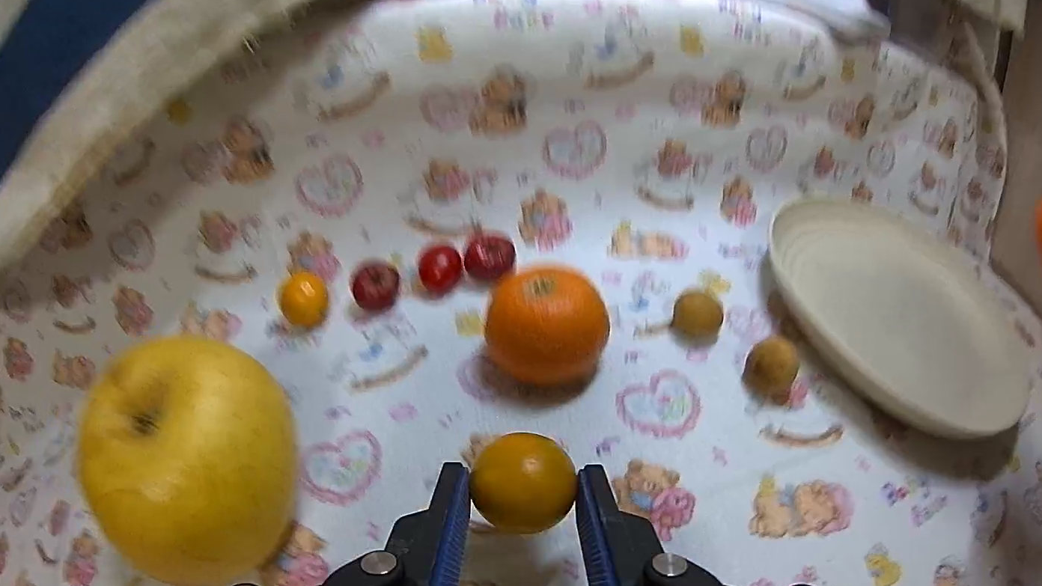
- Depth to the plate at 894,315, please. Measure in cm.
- 20.4 cm
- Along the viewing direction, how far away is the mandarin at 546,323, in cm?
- 17.0 cm
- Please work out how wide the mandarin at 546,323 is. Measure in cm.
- 5.0 cm
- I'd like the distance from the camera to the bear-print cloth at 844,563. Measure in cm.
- 12.7 cm
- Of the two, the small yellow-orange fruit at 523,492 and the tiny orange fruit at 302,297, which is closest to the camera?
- The small yellow-orange fruit
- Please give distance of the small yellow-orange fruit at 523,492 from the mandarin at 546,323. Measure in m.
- 0.075 m
